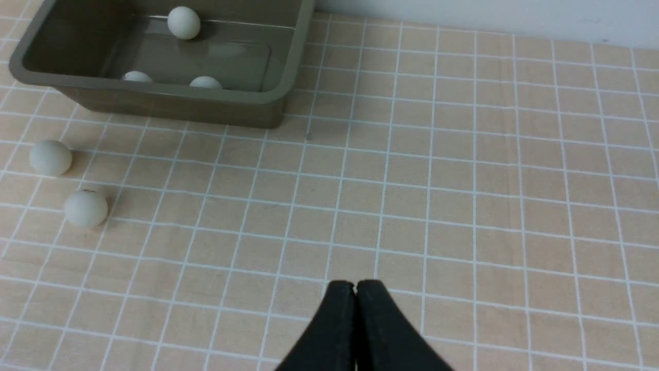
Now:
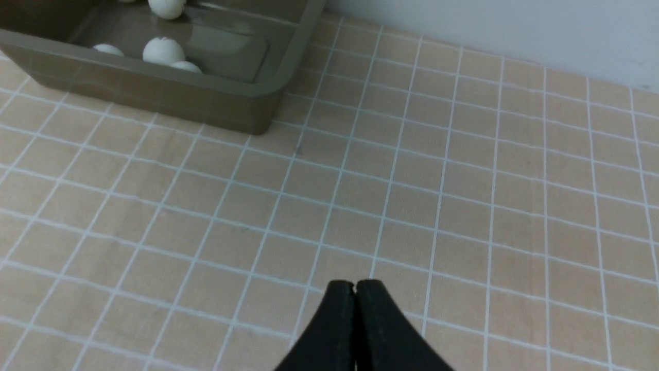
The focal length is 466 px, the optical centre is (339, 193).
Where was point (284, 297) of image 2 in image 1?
[313, 254]
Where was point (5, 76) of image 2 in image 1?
[59, 105]
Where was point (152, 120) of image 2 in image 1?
[185, 128]
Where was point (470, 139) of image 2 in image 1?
[452, 108]
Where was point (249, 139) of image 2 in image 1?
[266, 133]
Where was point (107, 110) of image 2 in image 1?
[147, 124]
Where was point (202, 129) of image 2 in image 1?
[226, 129]
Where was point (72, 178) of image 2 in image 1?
[131, 182]
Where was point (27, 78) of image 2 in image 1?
[76, 106]
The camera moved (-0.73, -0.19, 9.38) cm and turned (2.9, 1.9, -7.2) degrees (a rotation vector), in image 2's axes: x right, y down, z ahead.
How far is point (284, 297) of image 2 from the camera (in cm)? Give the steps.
Same point in image 1: (313, 254)
Lens distortion: small
Corrected for the turn = (313, 254) rotated by (-2.9, -1.9, 7.2) degrees = (288, 274)
Shift in y = 274 - 297 = -23 px
Pixels from centre = 274 - 193 = 81 px
Depth = (focal length * move down - pixels from centre * move ahead) / shift = (466 * (-0.19) - 81 * 9.38) / (-23) = (-88.54 - 759.78) / (-23) = -848.32 / (-23) = 36.9 cm
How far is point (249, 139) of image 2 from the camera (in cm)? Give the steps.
Same point in image 1: (266, 133)
Lens distortion: small
Corrected for the turn = (266, 133) rotated by (-2.9, -1.9, 7.2) degrees = (257, 147)
Shift in x = 257 - 249 = 8 px, too small to triangulate
Estimated depth ≈ 45.4 cm
